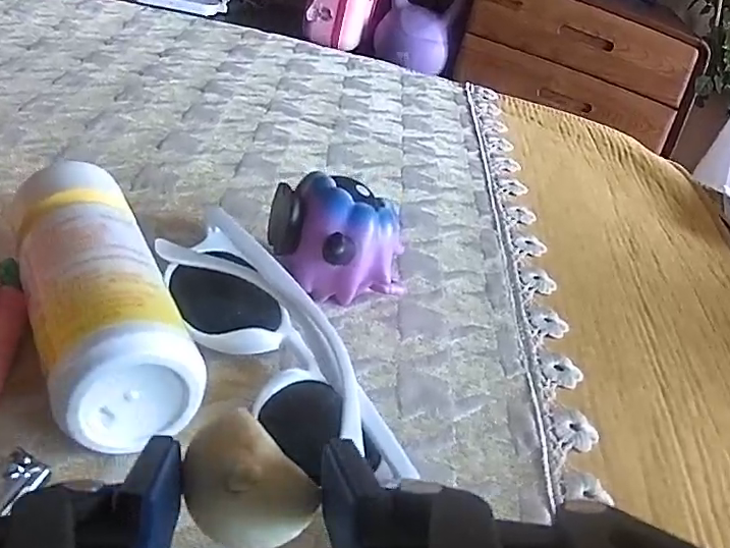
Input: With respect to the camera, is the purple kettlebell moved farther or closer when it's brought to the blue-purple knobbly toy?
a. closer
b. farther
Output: a
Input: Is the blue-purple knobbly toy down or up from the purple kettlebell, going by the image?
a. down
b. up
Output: a
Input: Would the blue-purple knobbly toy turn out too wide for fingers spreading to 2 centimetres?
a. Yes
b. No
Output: a
